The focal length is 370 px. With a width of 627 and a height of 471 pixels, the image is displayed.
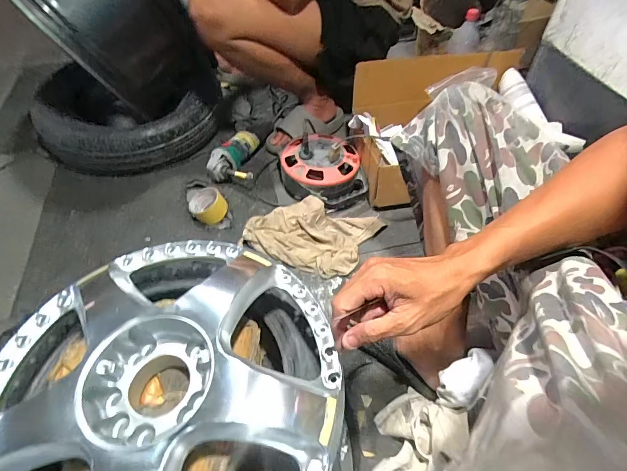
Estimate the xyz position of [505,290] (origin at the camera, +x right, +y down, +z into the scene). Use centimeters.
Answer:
(25.8, 7.4, 49.2)

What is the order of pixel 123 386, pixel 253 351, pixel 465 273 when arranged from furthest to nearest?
pixel 253 351 → pixel 123 386 → pixel 465 273

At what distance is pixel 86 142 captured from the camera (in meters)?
0.957

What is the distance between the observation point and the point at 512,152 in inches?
17.97

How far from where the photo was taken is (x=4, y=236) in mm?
885

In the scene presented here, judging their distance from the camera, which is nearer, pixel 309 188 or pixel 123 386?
pixel 123 386

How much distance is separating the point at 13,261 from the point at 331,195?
76.1 centimetres

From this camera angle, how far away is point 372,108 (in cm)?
100.2

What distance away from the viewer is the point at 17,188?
98.2 cm

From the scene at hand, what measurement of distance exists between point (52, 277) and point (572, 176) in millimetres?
995

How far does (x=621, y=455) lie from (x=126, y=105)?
104.1cm

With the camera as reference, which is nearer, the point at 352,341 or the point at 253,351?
the point at 352,341

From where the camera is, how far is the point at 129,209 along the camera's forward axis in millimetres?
940

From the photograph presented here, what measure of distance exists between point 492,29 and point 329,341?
3.054ft

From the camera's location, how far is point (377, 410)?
2.123 ft

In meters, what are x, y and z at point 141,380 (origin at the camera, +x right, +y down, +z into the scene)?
(-0.231, 0.194, 0.491)

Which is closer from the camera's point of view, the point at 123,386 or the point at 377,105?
the point at 123,386

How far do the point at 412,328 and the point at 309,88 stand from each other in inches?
33.96

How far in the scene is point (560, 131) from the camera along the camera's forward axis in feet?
2.747

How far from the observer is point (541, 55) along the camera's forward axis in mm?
875

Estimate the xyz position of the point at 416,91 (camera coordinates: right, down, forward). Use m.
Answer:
(0.277, -0.389, 0.988)

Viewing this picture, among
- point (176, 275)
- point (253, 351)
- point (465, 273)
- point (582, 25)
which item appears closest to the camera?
point (465, 273)

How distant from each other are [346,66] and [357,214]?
1.300 ft
